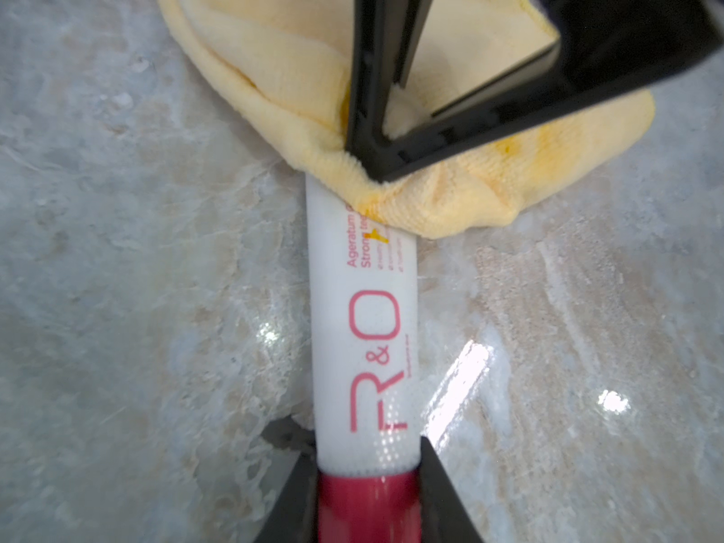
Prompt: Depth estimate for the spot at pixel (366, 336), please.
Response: 81 millimetres

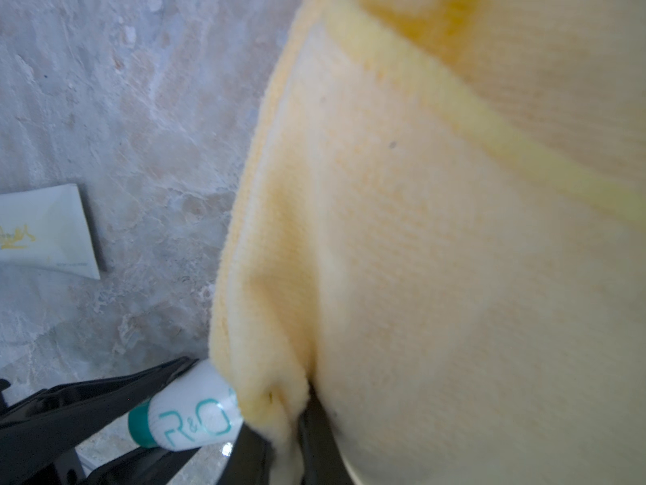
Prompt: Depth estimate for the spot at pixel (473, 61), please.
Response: 65 millimetres

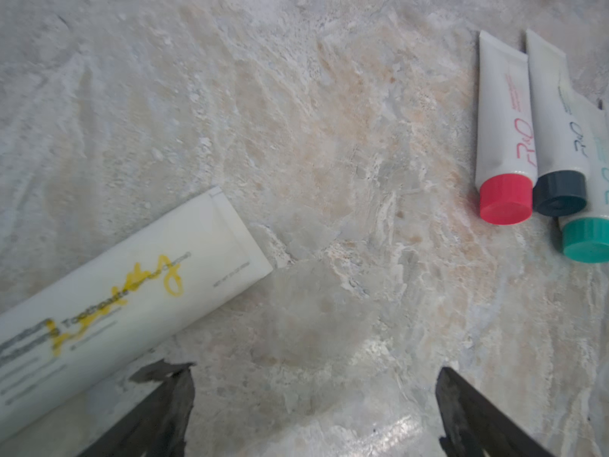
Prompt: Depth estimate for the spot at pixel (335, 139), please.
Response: 157 millimetres

